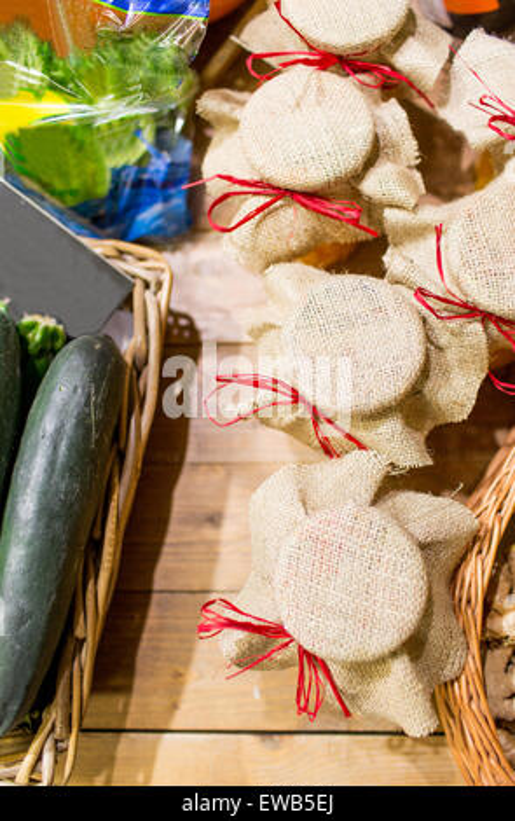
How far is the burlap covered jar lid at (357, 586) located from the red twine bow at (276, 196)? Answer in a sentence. I get 19.7 cm.
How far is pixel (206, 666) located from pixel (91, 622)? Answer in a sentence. I get 9.0 cm.
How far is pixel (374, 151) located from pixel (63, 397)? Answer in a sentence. I get 19.7 cm.
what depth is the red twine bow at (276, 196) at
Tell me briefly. Looks like 58.5 cm.
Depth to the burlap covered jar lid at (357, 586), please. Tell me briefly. Estimated at 53.2 cm.
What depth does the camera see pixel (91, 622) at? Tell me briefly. Roughly 60.2 cm from the viewpoint.
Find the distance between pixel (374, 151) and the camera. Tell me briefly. 57.7 cm or so.
